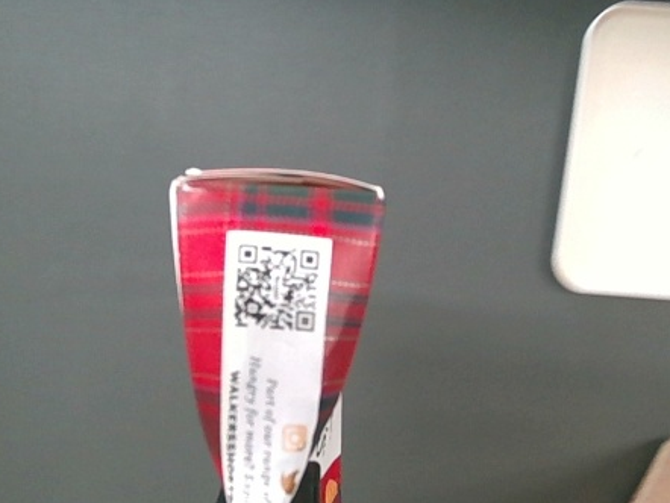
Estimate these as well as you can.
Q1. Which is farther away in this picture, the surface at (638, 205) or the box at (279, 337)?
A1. It would be the surface at (638, 205).

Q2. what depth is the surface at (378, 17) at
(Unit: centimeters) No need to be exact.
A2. 56 centimeters or so.

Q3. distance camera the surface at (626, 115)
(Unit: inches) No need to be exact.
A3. Its depth is about 23 inches.

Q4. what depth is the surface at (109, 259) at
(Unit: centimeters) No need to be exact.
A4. The surface at (109, 259) sits about 58 centimeters away.

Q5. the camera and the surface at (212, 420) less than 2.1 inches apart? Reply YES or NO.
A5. NO

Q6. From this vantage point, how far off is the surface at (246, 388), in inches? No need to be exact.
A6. 4 inches, roughly.

